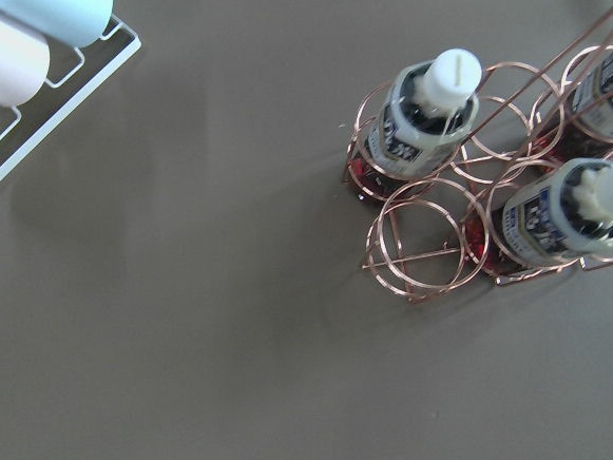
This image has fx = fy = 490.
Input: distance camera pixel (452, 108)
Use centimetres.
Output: About 31.1 centimetres
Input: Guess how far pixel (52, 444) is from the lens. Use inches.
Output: About 17.2 inches
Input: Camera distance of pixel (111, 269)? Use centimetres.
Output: About 47.8 centimetres
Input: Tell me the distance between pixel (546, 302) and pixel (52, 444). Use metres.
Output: About 0.482 metres
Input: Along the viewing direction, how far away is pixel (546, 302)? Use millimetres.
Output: About 480 millimetres
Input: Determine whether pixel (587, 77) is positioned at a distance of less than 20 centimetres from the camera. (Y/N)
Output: N
